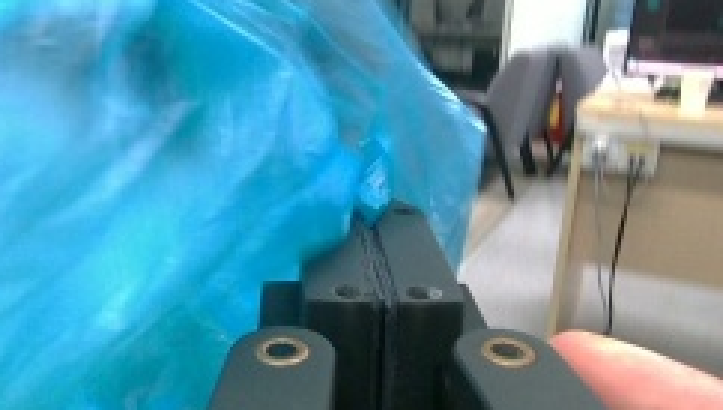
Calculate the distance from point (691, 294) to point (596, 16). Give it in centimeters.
Somewhere around 332.6 centimeters.
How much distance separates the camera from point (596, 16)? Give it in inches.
It's 206.5 inches away.
